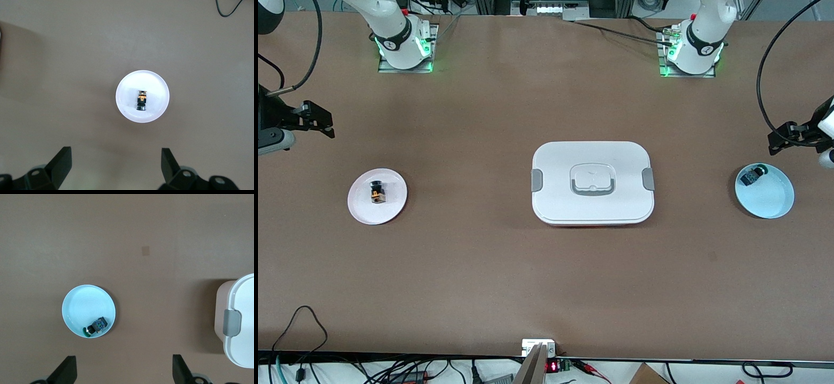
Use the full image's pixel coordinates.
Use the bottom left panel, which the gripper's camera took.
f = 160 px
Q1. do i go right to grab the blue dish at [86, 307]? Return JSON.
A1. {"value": false}

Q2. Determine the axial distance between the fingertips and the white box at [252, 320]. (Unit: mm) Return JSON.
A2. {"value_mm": 216}

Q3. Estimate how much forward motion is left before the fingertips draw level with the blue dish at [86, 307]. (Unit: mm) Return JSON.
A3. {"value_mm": 400}

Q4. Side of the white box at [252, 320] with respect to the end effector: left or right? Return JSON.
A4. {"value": "right"}

